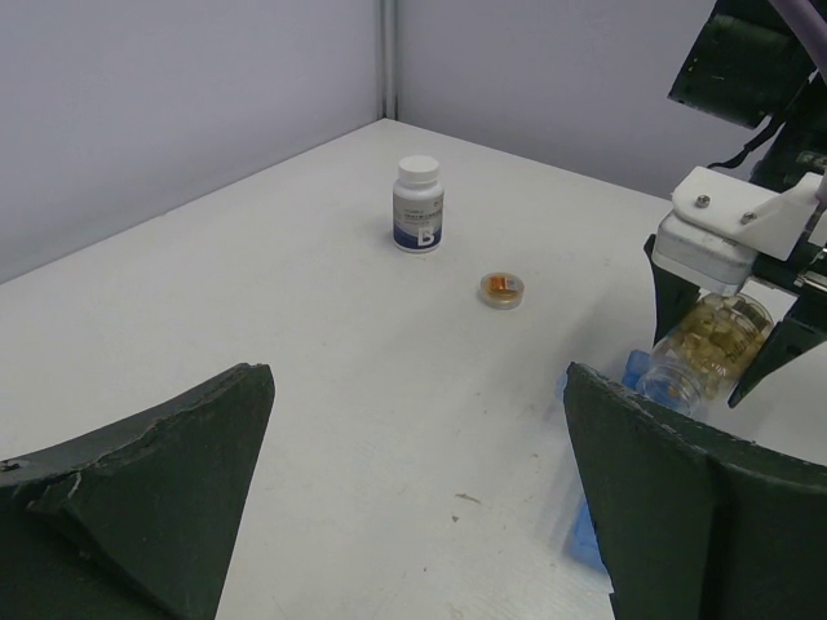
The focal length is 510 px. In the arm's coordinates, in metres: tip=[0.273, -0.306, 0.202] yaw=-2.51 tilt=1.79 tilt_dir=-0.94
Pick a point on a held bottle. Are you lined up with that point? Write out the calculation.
Held bottle: pixel (708, 346)
Where the gripper would land if lowered vertically: below the picture
Gap right in the picture: about 0.188 m
Gap up in the picture: about 0.136 m
Picture right, in the arm's axes = (cos(yaw), sin(yaw)) = (cos(-2.51), sin(-2.51)) = (-0.807, -0.590)
Picture up, in the arm's axes = (-sin(yaw), cos(yaw)) = (0.590, -0.807)
Move = gap right * picture right + gap up * picture up = 0.188 * (-0.807, -0.590) + 0.136 * (0.590, -0.807) = (-0.071, -0.221) m
Target = tip + move = (0.273, -0.306) + (-0.071, -0.221) = (0.202, -0.527) m
Length of the move = sqrt((-0.071)^2 + (-0.221)^2) = 0.232 m
Lined up (within 0.02 m)? 0.232 >= 0.02, so no
